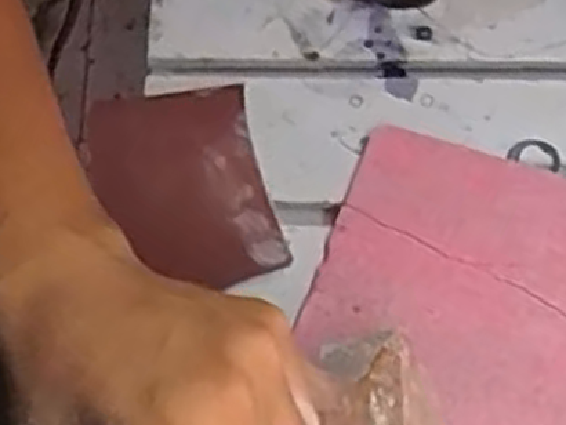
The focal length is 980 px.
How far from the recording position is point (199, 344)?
296mm

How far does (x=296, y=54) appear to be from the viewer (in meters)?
0.660

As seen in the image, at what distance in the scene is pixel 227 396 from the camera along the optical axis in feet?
0.924

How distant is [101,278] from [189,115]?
28.6 centimetres

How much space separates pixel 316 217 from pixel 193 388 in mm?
352

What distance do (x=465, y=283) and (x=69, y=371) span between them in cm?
33.6

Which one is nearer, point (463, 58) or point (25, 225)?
point (25, 225)

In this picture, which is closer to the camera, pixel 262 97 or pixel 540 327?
pixel 540 327

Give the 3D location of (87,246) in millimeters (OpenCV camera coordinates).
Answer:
(-67, 12, 337)

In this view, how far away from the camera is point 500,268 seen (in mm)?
586

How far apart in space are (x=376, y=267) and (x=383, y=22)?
0.174m

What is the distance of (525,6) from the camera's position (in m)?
0.658

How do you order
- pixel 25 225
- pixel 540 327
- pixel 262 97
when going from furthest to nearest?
1. pixel 262 97
2. pixel 540 327
3. pixel 25 225

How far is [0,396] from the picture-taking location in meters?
0.370

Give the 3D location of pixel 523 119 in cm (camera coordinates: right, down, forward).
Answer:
(15.5, -6.0, 62.8)

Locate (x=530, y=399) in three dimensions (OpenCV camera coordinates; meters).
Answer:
(0.143, 0.108, 0.560)

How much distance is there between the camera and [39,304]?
0.318 m

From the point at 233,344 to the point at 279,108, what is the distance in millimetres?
364

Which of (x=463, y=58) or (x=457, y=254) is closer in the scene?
(x=457, y=254)

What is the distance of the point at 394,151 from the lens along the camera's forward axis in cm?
61.4

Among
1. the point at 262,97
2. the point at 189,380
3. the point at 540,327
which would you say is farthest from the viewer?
the point at 262,97

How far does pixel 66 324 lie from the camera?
30.9cm
